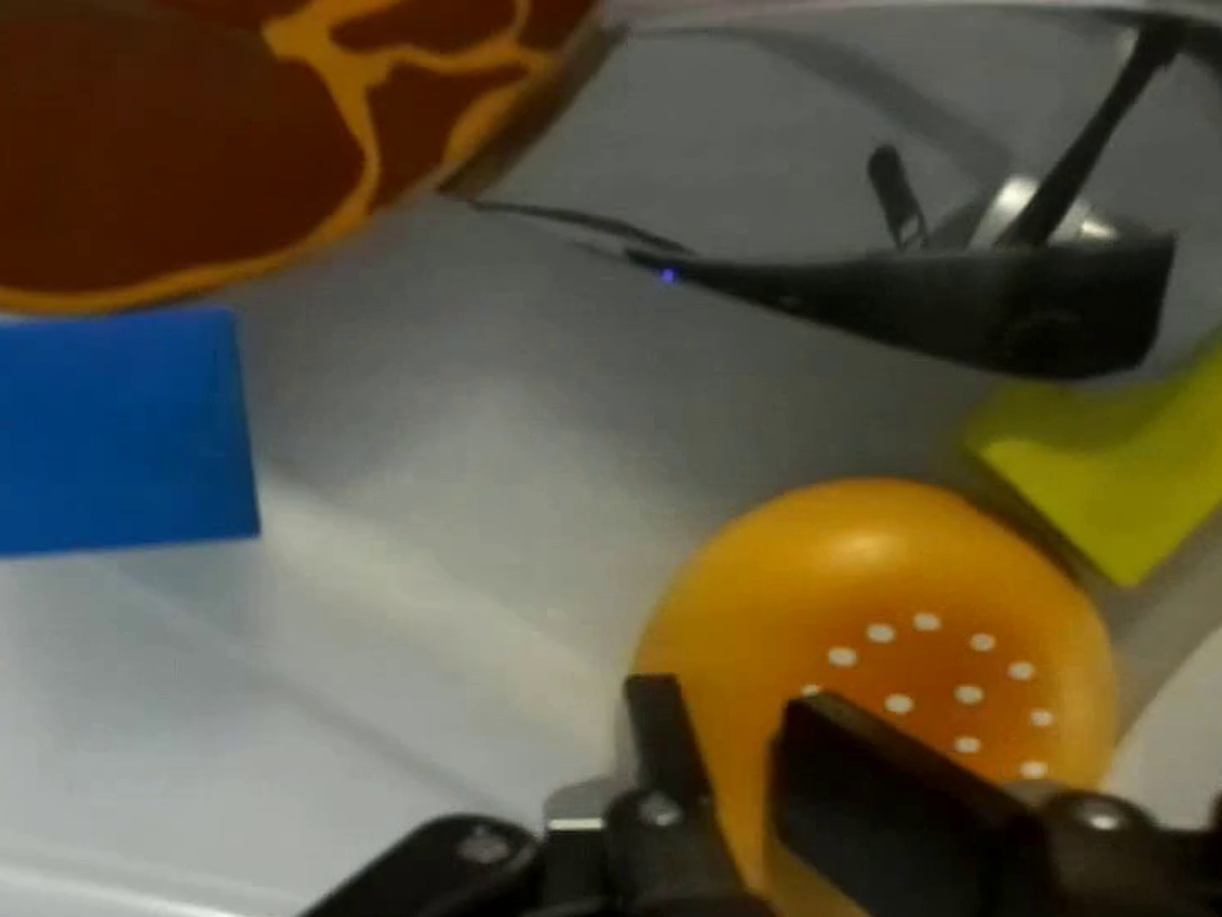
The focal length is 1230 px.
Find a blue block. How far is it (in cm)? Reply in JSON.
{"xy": [98, 442], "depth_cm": 15.6}
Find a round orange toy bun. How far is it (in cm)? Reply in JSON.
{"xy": [866, 593], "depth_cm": 15.8}
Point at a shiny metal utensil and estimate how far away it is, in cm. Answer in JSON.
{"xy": [1009, 182], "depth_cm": 15.2}
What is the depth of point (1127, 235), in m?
0.152
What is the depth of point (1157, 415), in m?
0.163
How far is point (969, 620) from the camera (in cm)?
15.9
